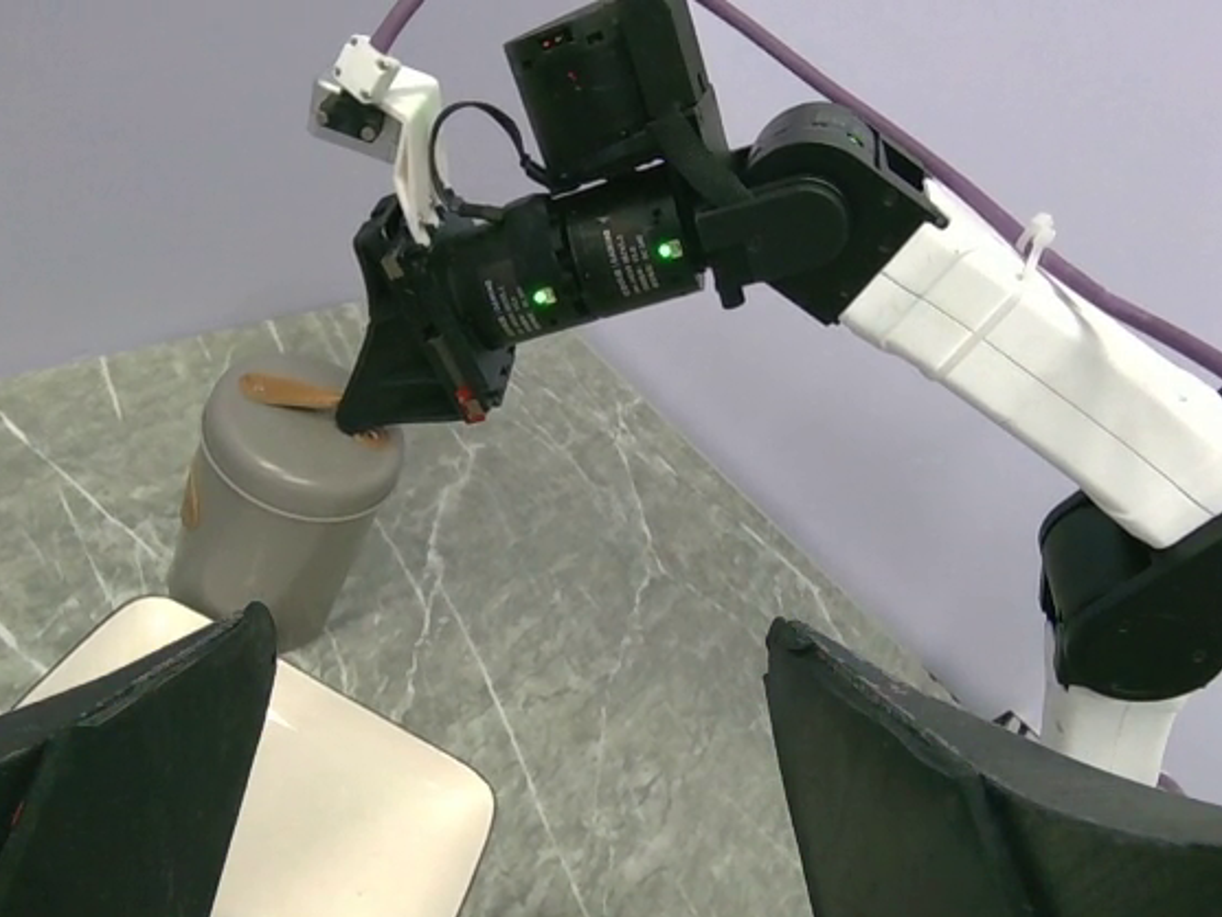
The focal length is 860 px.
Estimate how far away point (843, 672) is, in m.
0.114
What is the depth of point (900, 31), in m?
0.712
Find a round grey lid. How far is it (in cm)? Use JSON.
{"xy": [288, 459], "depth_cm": 43.0}
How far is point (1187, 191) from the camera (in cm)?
63.7
